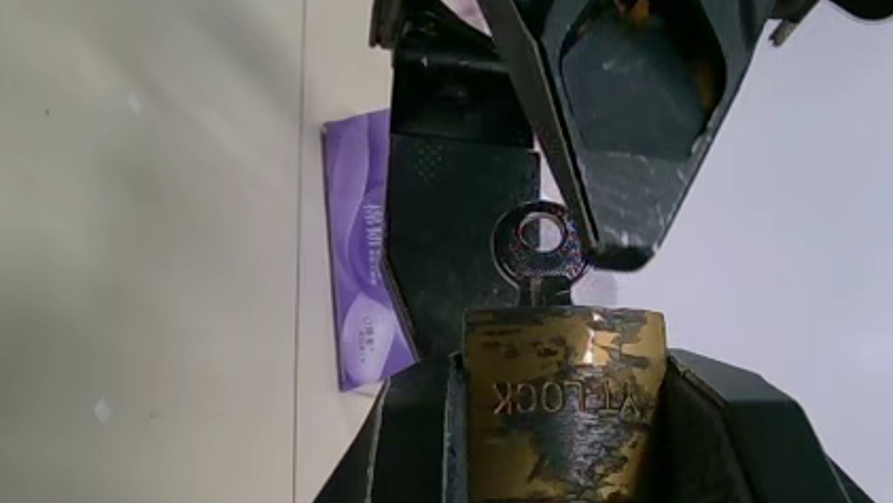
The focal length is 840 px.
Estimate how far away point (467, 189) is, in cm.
13.8
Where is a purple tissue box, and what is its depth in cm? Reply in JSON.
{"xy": [374, 351], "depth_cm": 36.6}
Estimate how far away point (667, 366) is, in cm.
9.3
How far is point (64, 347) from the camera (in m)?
0.214
